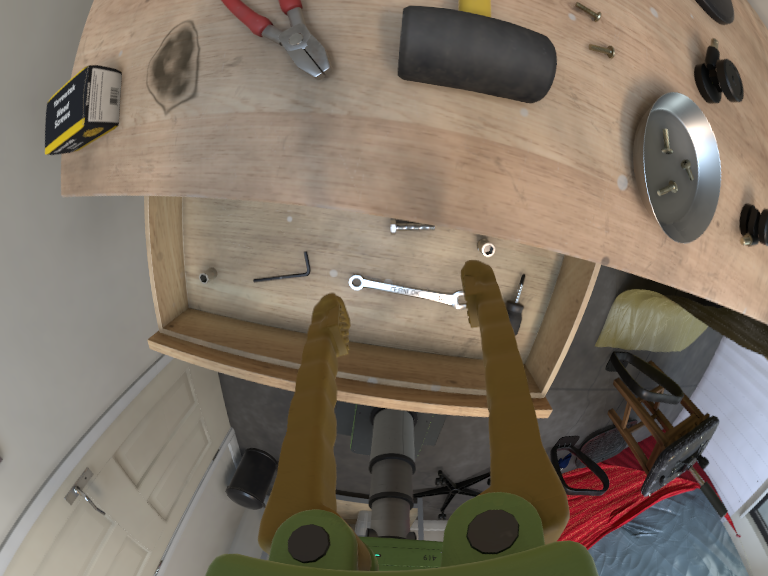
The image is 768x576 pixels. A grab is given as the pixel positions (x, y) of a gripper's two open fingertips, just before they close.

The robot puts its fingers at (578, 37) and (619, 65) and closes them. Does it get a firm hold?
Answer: No

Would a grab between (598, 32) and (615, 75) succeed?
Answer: Yes

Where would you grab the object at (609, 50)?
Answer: [[571, 42], [625, 59]]

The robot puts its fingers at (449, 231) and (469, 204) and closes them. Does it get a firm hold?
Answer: No

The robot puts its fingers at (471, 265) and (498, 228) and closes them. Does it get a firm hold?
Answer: Yes

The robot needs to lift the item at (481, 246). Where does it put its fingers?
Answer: [[474, 256], [492, 235]]

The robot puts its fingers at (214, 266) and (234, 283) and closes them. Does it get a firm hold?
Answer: No

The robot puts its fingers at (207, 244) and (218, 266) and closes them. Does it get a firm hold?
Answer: No

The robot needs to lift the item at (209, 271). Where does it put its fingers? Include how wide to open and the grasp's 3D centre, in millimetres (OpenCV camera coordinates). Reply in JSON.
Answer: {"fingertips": [[205, 262], [217, 284]], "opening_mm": 40, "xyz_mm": [-273, -23, 412]}

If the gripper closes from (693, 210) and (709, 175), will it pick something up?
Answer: No

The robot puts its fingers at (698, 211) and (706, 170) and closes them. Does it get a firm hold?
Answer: No

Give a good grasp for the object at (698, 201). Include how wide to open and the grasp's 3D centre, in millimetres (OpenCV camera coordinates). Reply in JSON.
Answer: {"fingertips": [[683, 204], [683, 249]], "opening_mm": 50, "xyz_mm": [321, -65, 194]}

